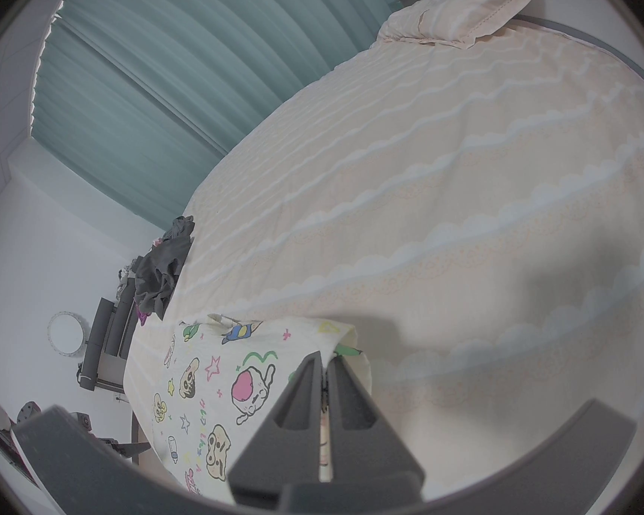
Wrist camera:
What's the depth of point (177, 112) in this frame?
(A) 2040 mm (B) 1009 mm (C) 4126 mm
-> (B) 1009 mm
Range to point (440, 320)?
(A) 102 mm (B) 14 mm (C) 27 mm (D) 52 mm
-> (A) 102 mm
Depth to point (432, 273), please.
(A) 13 mm (B) 57 mm (C) 118 mm (D) 27 mm
-> (C) 118 mm
Which is further off, point (242, 149) or point (339, 168)?
(A) point (242, 149) (B) point (339, 168)
-> (A) point (242, 149)
Which has the lower depth value, point (206, 168) or point (430, 237)?
(A) point (430, 237) (B) point (206, 168)
-> (A) point (430, 237)
Based on this photo, what's the distance between point (339, 168) and point (440, 320)?
(A) 24 mm (B) 101 mm (C) 206 mm (D) 49 mm
-> (C) 206 mm
